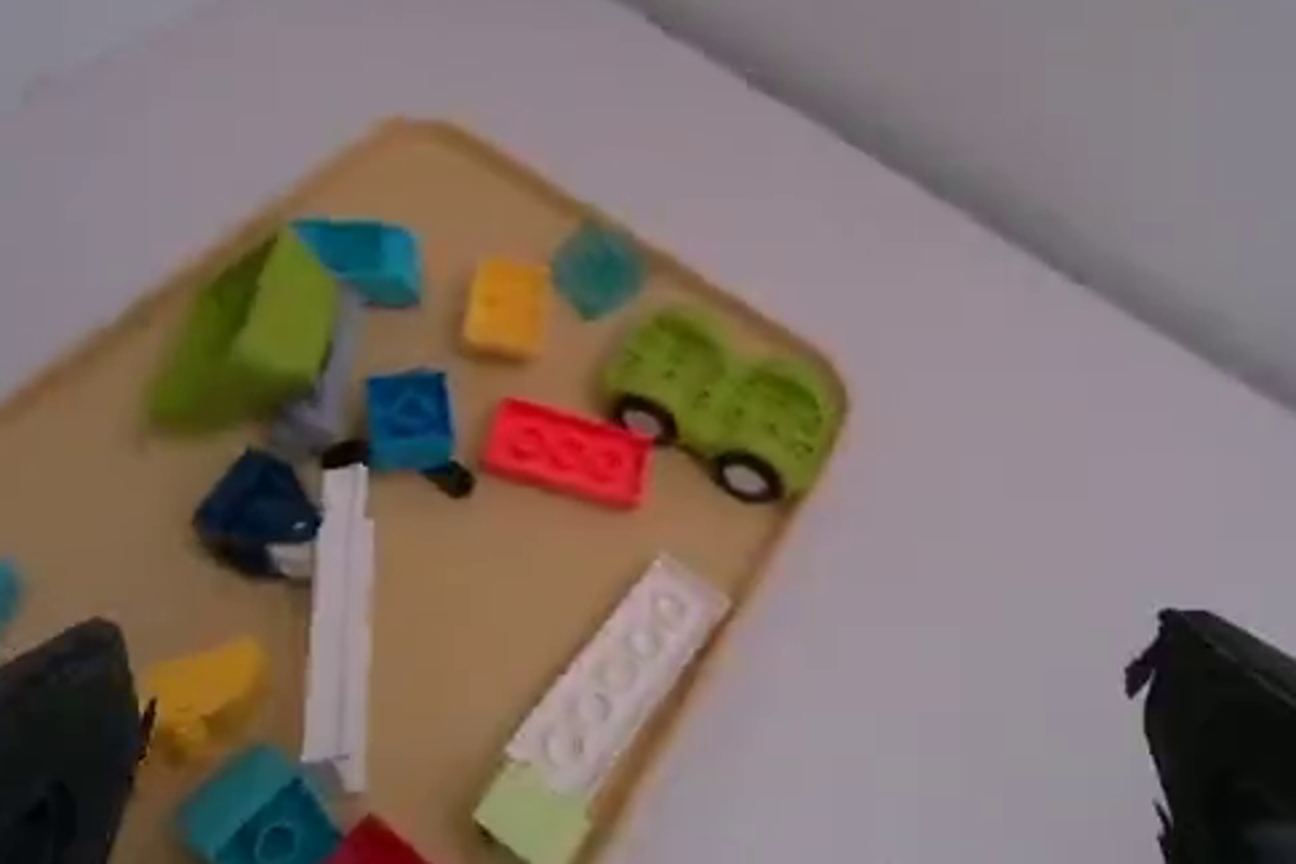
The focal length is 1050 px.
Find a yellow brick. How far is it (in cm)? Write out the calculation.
Location: (505, 308)
Opposite edges: (465, 302), (546, 317)
Size in the image = sqrt((546 - 465)**2 + (317 - 302)**2) = 82 px
True size ~ 3.5 cm
Depth = focal length * true size / size in the image = 1050 * 3.5 / 82 = 44.8 cm
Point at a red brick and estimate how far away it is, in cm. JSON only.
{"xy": [564, 452], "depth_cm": 42.2}
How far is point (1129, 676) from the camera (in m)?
0.43
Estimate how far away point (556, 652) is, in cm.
37.7
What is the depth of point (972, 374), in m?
0.52
